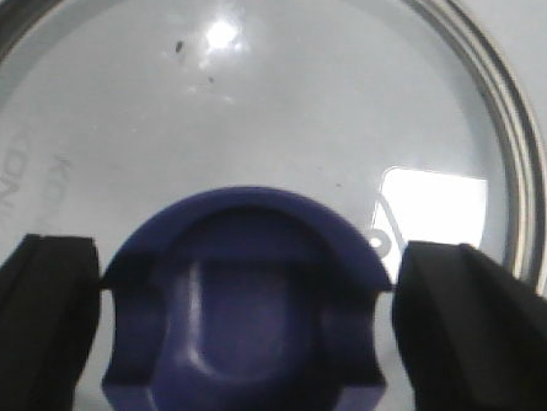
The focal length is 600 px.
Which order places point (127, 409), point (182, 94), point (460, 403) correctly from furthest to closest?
point (182, 94) > point (127, 409) > point (460, 403)

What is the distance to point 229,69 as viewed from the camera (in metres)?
0.167

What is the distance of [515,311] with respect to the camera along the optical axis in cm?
9.0

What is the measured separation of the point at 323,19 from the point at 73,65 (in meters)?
0.071

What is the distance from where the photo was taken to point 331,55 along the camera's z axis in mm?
169

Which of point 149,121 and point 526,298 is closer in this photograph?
point 526,298

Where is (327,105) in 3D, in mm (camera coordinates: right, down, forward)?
(16, -29, 174)

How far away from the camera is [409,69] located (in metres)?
0.172

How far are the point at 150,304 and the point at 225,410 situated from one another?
1.05 inches

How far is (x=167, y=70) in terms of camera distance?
0.544 feet

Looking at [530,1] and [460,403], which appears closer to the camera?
[460,403]

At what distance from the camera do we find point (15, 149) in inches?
6.65

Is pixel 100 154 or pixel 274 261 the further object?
pixel 100 154

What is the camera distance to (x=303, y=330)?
5.02 inches

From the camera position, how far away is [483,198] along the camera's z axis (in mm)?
187

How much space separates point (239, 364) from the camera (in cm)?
12.8

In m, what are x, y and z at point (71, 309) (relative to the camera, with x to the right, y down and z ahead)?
(-0.031, 0.016, 0.093)

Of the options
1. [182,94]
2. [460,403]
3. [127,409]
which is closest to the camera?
[460,403]

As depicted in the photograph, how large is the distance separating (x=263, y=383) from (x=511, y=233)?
100 millimetres

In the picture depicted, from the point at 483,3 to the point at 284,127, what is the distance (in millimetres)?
66

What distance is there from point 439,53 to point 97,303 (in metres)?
0.117

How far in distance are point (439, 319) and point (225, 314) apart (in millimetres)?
47

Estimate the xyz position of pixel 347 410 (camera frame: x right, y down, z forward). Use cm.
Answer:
(1.5, 4.1, 12.9)
